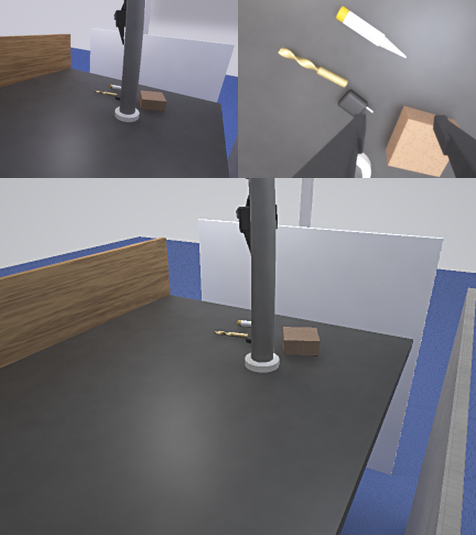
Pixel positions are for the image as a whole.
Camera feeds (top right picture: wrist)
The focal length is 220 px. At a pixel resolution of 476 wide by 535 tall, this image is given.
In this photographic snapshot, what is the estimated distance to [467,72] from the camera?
34.0cm

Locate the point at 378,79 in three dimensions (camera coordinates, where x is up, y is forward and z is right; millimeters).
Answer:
(16, 352, 36)

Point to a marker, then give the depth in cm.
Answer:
(366, 30), 30.6 cm

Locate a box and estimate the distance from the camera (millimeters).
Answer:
[416, 144], 344 millimeters

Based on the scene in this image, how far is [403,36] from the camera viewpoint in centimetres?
32.5

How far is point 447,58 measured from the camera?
33.4 centimetres

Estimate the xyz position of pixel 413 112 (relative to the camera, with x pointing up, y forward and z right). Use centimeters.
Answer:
(-3.9, 35.4, 9.3)

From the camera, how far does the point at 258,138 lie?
40.6cm

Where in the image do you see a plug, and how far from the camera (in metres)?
(353,103), 0.350 metres

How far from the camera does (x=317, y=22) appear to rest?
1.063ft

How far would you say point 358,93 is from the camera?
0.36 metres

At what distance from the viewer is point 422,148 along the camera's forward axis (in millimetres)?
346

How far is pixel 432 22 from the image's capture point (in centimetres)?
31.5
